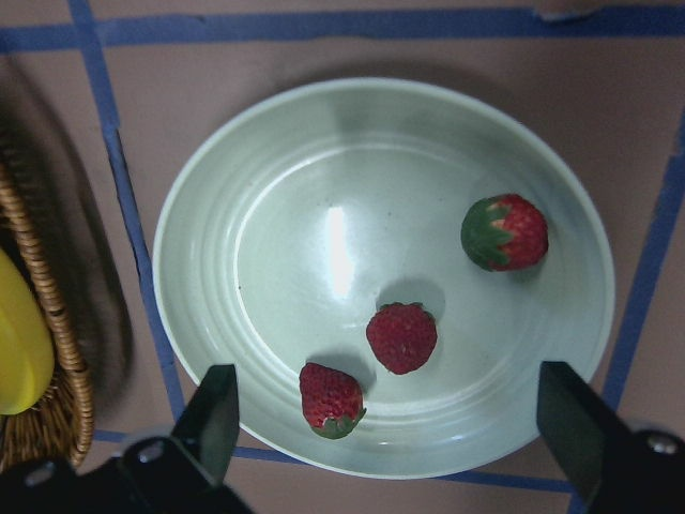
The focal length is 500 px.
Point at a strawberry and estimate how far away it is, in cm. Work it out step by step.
Pixel: (503, 227)
Edge pixels: (461, 232), (547, 232)
Size in pixels = 547 - 461 = 86 px
Actual size ≈ 3.2 cm
Distance from the camera = focal length * actual size / size in pixels = 500 * 3.2 / 86 = 18.6 cm
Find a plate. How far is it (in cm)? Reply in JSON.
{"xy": [317, 211], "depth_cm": 21.8}
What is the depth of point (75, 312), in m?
0.274
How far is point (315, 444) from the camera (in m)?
0.267
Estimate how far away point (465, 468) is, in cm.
24.7
